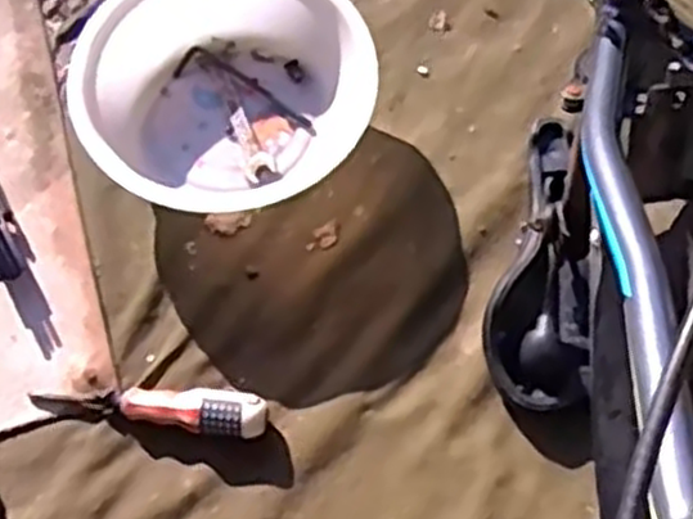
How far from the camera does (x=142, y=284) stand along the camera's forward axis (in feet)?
2.600

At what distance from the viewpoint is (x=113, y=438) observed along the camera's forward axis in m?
0.748

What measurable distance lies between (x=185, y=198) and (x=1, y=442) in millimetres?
253

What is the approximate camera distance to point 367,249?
2.639 feet

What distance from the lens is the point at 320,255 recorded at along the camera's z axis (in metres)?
0.800

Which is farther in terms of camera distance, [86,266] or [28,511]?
[86,266]

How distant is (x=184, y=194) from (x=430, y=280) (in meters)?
0.226

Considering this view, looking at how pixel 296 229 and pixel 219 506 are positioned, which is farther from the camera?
pixel 296 229

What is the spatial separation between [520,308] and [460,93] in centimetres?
22.5

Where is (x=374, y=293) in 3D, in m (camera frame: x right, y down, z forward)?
(0.024, 0.029, 0.791)

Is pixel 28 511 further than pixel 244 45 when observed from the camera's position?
No

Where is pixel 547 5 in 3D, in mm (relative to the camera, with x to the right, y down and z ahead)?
(185, -235, 874)

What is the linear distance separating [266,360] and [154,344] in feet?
0.309

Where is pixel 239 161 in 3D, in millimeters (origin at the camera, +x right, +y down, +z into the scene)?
(-95, -87, 828)

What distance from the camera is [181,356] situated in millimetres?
774

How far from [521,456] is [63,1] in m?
0.597

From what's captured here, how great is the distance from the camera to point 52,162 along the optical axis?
82.9 centimetres

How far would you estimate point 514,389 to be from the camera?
2.414ft

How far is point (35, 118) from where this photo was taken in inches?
33.58

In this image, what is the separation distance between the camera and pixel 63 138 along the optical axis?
840 millimetres

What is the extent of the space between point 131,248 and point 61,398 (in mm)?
139
